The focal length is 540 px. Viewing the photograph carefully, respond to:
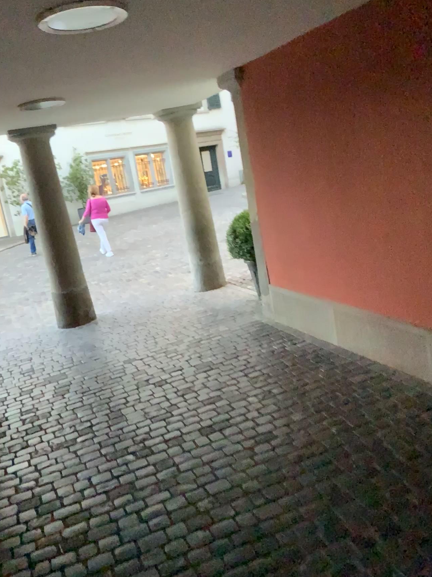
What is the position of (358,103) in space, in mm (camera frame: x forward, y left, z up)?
(3145, -828, 1077)

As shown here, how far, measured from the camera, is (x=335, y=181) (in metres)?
3.54

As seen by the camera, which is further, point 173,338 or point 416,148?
point 173,338

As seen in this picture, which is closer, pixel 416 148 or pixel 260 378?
pixel 416 148

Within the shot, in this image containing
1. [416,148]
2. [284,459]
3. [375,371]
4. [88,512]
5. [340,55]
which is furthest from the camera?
[375,371]

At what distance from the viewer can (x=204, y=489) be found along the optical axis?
243 centimetres

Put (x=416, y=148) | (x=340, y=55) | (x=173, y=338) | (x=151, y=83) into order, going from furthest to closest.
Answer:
(x=173, y=338), (x=151, y=83), (x=340, y=55), (x=416, y=148)

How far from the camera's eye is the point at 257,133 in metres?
4.36

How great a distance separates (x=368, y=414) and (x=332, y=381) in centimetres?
51

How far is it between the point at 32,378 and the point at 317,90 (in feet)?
10.2

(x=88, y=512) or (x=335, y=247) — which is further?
(x=335, y=247)

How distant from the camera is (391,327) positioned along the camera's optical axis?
3.36 meters

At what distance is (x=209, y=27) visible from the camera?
2.75m

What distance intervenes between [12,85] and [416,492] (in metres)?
3.17

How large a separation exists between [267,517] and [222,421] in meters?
0.94

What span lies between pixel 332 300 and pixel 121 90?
7.50ft

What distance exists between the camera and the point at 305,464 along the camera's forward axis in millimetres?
2503

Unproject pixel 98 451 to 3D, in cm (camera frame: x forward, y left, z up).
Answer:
(296, 65, -91)

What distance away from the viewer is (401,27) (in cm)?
270

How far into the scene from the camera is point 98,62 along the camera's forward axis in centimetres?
308

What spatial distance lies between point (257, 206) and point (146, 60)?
179 cm

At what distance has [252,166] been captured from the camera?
4590mm

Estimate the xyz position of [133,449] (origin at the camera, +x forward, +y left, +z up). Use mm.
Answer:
(2918, 450, -880)
